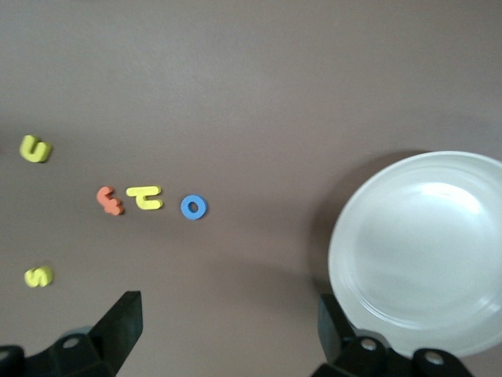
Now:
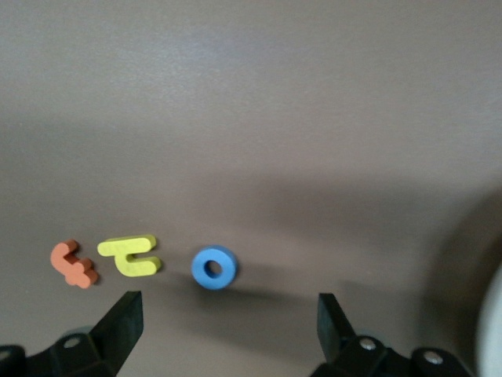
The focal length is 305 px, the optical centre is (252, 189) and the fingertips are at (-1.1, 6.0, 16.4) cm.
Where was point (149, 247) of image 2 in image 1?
[157, 192]
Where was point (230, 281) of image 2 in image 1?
[202, 215]
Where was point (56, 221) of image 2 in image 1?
[101, 174]
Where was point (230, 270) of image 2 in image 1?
[203, 208]
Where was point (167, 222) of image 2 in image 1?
[169, 179]
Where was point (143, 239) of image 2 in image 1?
[154, 187]
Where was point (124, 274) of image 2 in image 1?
[140, 208]
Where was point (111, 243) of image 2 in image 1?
[135, 188]
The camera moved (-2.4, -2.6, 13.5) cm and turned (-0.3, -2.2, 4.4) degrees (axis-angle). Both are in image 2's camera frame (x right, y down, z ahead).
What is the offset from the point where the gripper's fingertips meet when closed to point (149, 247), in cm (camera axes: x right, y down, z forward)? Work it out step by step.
In image 1: (157, 192)
Lens distortion: small
Without the rotation = (157, 192) rotated by (0.3, 2.2, -4.4) degrees = (170, 197)
Disparity in y = 197 - 247 = -50 px
Pixels from centre = 197 - 189 = 8 px
Depth = (focal length * move down - pixels from centre * move ahead) / disparity = (305 * (-2.6) - 8 * 13.5) / (-50) = (-793 - 108) / (-50) = -901 / (-50) = 18.0 cm
Right of the camera = (x - centre x) * depth / focal length = (149 - 252) * 18.0 / 305 = -6.1 cm
Down from the camera = (y - centre y) * depth / focal length = (247 - 189) * 18.0 / 305 = 3.4 cm
From the fingertips = (right, down, depth) - fingertips = (-6.1, 3.4, 18.0) - (-1.1, 6.0, 16.4) = (-5.0, -2.6, 1.6) cm
Is that point where the fingertips would close? no
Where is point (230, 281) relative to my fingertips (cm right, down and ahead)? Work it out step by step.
In image 1: (202, 215)
Lens distortion: small
Without the rotation = (202, 215) rotated by (0.3, 2.2, -4.4) degrees = (216, 217)
Disparity in y = 217 - 281 = -64 px
Pixels from centre = 217 - 189 = 28 px
Depth = (focal length * move down - pixels from centre * move ahead) / disparity = (305 * (-2.6) - 28 * 13.5) / (-64) = (-793 - 378) / (-64) = -1171 / (-64) = 18.3 cm
Right of the camera = (x - centre x) * depth / focal length = (230 - 252) * 18.3 / 305 = -1.3 cm
Down from the camera = (y - centre y) * depth / focal length = (281 - 189) * 18.3 / 305 = 5.5 cm
From the fingertips = (right, down, depth) - fingertips = (-1.3, 5.5, 18.3) - (-1.1, 6.0, 16.4) = (-0.2, -0.5, 1.9) cm
Is that point where the fingertips would close? no
